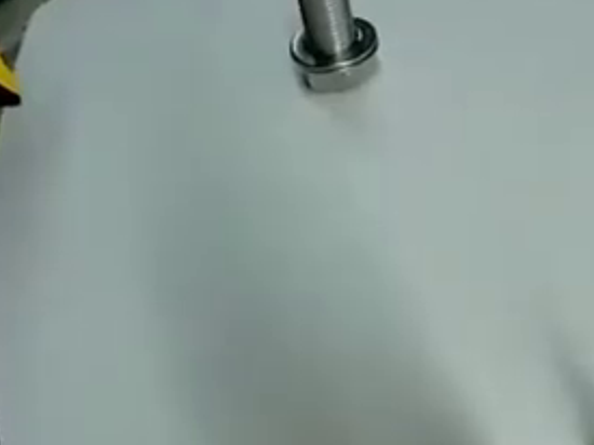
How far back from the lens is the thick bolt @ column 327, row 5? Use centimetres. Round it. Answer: 16
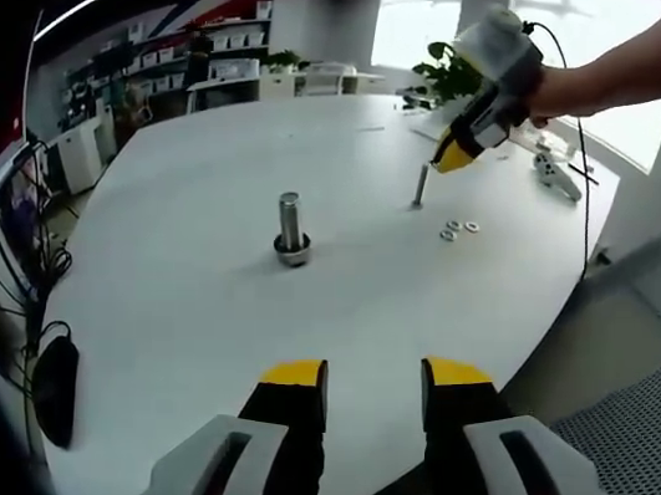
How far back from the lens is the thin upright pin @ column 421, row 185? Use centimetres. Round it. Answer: 32
